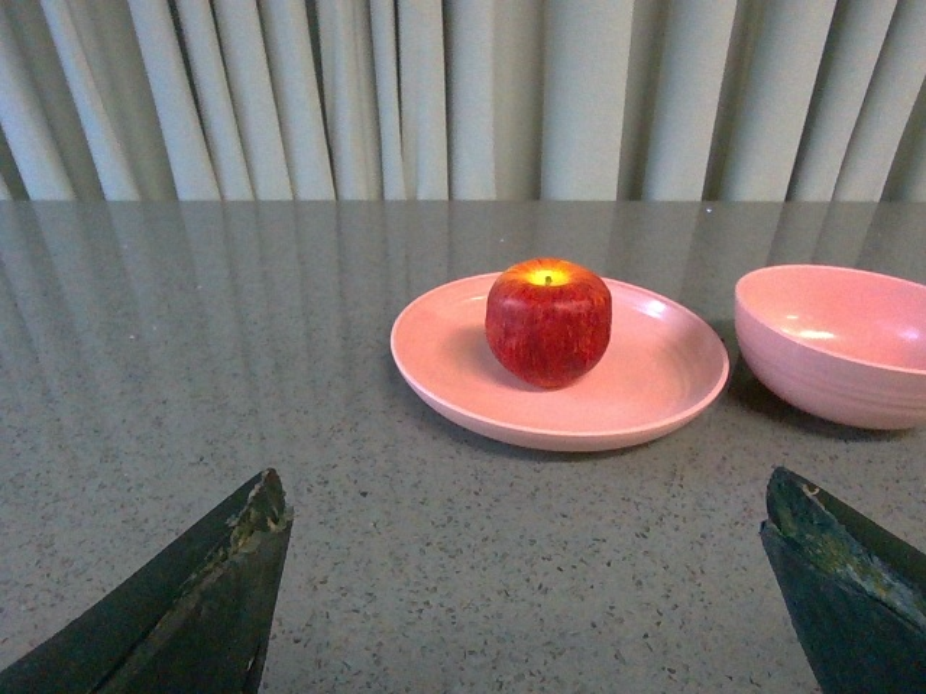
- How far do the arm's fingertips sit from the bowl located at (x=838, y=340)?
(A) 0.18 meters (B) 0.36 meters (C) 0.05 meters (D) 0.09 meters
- (B) 0.36 meters
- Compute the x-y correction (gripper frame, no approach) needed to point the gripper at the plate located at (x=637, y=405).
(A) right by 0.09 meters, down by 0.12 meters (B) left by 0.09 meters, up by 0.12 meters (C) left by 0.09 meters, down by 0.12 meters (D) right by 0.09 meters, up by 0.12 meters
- (A) right by 0.09 meters, down by 0.12 meters
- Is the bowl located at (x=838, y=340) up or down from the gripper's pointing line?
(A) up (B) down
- (B) down
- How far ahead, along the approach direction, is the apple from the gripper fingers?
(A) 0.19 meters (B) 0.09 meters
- (A) 0.19 meters
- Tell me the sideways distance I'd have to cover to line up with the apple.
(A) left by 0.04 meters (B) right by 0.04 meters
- (B) right by 0.04 meters
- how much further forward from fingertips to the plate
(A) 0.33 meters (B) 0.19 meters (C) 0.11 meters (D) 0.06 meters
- (B) 0.19 meters
